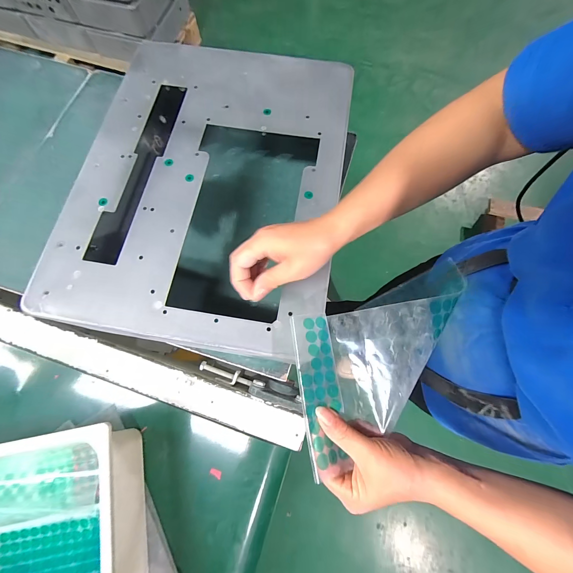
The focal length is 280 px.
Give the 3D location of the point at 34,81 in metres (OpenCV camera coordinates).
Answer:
(-0.541, -0.440, 0.597)

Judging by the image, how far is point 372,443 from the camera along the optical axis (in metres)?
0.23

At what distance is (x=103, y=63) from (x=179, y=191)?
1.73m

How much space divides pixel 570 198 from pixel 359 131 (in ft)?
4.46

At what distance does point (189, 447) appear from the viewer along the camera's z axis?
39.1 cm

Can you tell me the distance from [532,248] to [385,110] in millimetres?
1520

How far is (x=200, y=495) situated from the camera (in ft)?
1.24

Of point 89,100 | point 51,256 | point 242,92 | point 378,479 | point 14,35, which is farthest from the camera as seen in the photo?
point 14,35

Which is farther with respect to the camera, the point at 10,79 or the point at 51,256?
the point at 10,79

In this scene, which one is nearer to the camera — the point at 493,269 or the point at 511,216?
the point at 493,269

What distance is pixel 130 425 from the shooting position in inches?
15.76

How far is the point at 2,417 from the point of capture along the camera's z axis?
398mm

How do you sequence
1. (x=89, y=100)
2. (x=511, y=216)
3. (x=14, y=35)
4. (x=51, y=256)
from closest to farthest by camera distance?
1. (x=51, y=256)
2. (x=89, y=100)
3. (x=511, y=216)
4. (x=14, y=35)

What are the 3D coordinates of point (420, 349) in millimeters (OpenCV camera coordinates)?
(123, 58, 256)

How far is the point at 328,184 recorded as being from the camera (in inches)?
14.40

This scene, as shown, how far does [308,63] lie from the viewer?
426 millimetres

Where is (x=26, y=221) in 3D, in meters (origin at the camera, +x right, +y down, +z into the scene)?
(-0.490, -0.122, 0.524)

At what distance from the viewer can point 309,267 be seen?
0.26 m

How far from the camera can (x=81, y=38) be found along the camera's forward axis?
135.3 centimetres

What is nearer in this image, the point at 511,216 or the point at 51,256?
the point at 51,256

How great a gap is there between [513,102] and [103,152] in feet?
1.53

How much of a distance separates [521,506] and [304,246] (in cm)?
27.3

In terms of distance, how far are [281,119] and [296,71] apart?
0.09m
